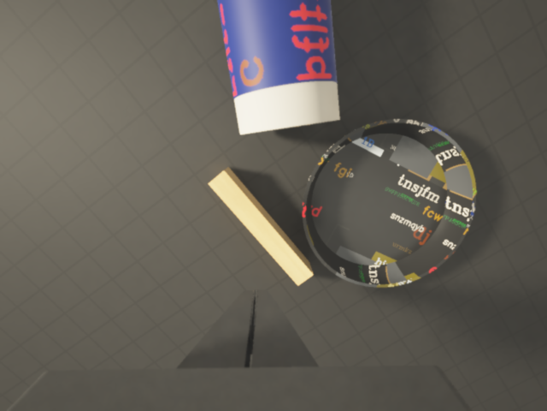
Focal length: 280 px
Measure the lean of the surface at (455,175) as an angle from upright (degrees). Approx. 25 deg.
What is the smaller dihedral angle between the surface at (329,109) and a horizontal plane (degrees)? Approx. 45 deg.
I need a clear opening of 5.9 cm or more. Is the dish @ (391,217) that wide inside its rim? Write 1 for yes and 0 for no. 1
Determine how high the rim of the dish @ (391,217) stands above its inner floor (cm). Approx. 1.4 cm.
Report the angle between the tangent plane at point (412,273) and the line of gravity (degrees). Approx. 15 deg.
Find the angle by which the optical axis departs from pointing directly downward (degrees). Approx. 15 deg.
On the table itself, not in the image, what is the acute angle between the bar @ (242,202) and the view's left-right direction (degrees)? Approx. 51 deg.
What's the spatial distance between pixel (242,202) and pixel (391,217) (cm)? Approx. 8.7 cm.
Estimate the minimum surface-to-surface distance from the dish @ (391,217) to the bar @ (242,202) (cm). Approx. 0.8 cm.
